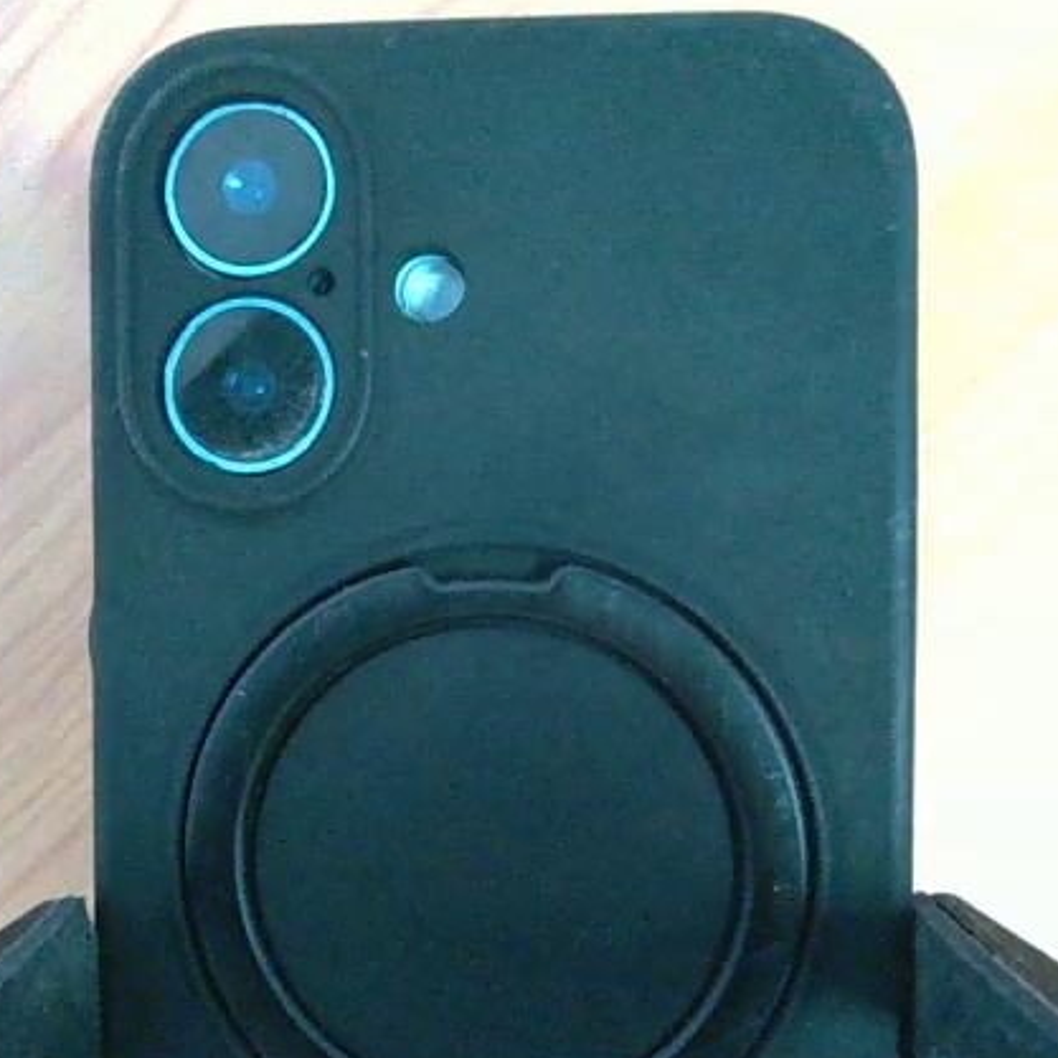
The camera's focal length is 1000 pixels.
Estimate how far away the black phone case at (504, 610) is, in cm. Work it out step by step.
Actual size ≈ 7.2 cm
Edges: (95, 610), (912, 610)
Size in pixels = 912 − 95 = 817 px
Distance from the camera = focal length × actual size ÷ size in pixels = 1000 × 7.2 ÷ 817 = 8.8 cm
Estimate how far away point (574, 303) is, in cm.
8.6
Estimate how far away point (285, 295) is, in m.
0.09
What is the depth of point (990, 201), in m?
0.15
